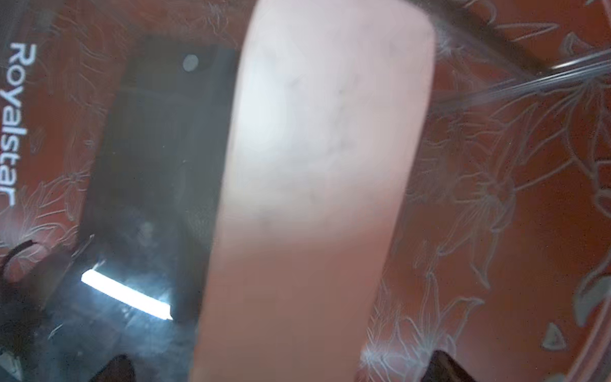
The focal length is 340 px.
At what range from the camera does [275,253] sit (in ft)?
0.250

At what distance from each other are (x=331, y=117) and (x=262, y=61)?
0.062 feet

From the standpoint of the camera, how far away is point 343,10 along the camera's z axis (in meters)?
0.075

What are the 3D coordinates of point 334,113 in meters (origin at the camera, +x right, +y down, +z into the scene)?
(0.006, -0.016, 0.076)

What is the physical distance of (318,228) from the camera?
7.6cm

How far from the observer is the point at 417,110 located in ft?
0.254

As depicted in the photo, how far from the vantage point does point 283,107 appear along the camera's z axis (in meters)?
0.075

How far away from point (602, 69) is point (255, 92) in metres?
0.168

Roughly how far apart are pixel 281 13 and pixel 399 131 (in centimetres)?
3.6

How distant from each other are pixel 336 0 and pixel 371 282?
0.059m

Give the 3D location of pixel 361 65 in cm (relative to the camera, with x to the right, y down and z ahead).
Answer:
(1.2, -2.6, 7.6)

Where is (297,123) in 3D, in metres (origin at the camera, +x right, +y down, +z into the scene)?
(-0.002, -0.014, 0.075)

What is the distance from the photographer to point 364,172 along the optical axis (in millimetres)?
77

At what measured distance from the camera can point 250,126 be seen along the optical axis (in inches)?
2.91

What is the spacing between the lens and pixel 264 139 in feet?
0.244

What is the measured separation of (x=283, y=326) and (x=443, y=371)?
0.154ft

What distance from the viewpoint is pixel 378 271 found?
7.8cm
